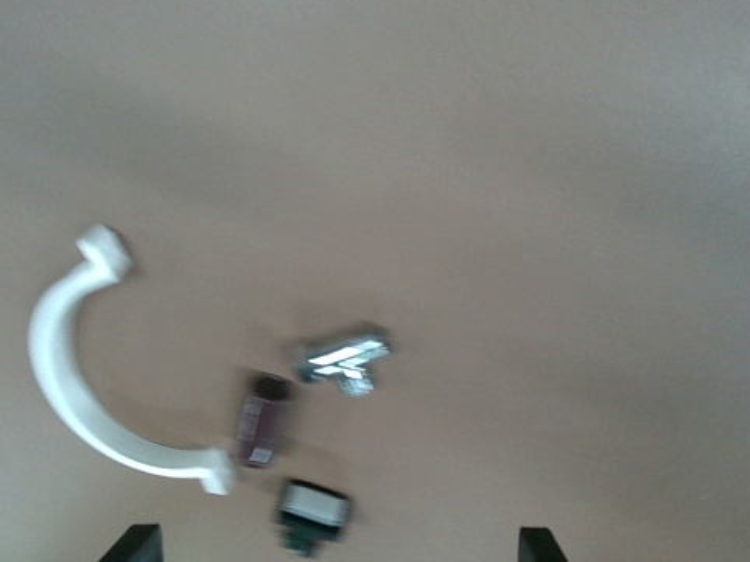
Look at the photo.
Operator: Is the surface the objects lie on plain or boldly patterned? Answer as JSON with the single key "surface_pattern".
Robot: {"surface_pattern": "plain"}
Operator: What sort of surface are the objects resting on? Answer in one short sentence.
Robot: They are resting on a flat, brownish-beige surface.
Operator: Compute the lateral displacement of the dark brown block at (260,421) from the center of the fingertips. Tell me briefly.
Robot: For the dark brown block at (260,421): 68 mm to the left.
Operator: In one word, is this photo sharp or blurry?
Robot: Blurry
